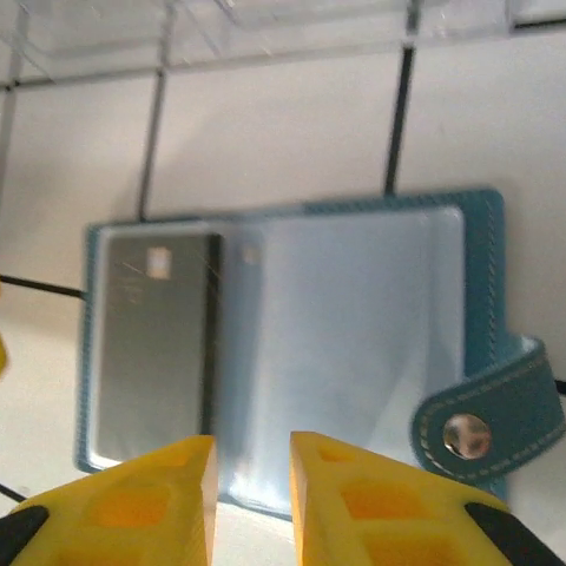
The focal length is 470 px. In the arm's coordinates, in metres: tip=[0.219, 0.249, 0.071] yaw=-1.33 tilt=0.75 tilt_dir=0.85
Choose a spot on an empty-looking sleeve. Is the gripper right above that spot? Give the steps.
Empty-looking sleeve: pixel (348, 336)
Going straight down, the gripper lands at: (337, 419)
Error right in the picture ≈ 0.005 m
Error up in the picture ≈ 0.025 m
Picture right, in the arm's axes = (cos(yaw), sin(yaw)) = (cos(-1.33), sin(-1.33)) = (0.238, -0.971)
Picture up, in the arm's axes = (-sin(yaw), cos(yaw)) = (0.971, 0.238)
Move = error right × picture right + error up × picture up = 0.005 × (0.238, -0.971) + 0.025 × (0.971, 0.238) = (0.025, 0.001) m
New position = tip + move = (0.219, 0.249) + (0.025, 0.001) = (0.244, 0.250) m
Distance to move = √(0.025² + 0.001²) = 0.025 m
Lined up (within 0.02 m)? 0.025 ≥ 0.02, so no
